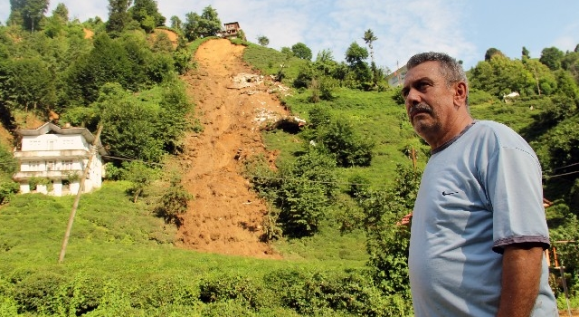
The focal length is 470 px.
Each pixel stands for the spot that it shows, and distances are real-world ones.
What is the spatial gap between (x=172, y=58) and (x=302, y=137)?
2852 cm

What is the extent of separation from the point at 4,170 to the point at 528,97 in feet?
183

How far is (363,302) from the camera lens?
44.3 feet

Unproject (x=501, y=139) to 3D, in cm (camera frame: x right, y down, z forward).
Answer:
(80, -7, 175)

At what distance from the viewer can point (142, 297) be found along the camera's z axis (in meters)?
12.7

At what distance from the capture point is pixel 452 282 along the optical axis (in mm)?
1753

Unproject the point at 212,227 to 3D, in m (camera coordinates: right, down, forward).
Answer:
(-4.55, 4.07, 27.48)

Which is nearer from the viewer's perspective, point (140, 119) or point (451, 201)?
point (451, 201)

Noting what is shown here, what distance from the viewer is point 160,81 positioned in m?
58.2

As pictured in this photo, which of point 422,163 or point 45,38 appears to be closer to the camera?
point 422,163

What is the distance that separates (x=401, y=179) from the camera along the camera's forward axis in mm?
18891

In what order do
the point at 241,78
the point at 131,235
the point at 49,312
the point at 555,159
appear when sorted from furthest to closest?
1. the point at 241,78
2. the point at 555,159
3. the point at 131,235
4. the point at 49,312

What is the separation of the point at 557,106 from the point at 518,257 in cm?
4662

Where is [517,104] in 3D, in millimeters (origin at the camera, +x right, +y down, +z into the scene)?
(26219, -6178, 53625)

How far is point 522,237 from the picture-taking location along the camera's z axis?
5.13 feet

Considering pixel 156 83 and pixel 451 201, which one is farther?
pixel 156 83

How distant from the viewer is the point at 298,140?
43094 mm

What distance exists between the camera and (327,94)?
182ft

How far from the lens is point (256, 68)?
67000 millimetres

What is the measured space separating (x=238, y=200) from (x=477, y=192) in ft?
95.9

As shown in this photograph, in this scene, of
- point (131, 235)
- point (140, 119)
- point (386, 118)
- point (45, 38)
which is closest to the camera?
point (131, 235)

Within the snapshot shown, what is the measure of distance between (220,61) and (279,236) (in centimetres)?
4890

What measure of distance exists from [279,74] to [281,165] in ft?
103
